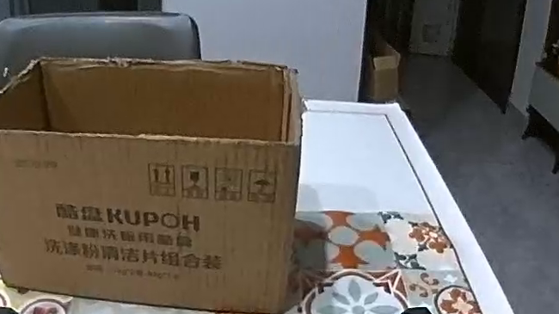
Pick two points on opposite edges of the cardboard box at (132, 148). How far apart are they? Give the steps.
Actual size ~ 20.3 cm
Edges: (123, 301), (138, 61)
Size in the image = sqrt((138 - 123)**2 + (301 - 61)**2) = 240 px
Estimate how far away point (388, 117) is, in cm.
72.0
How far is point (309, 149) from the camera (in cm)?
63.8
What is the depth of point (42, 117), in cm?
47.6
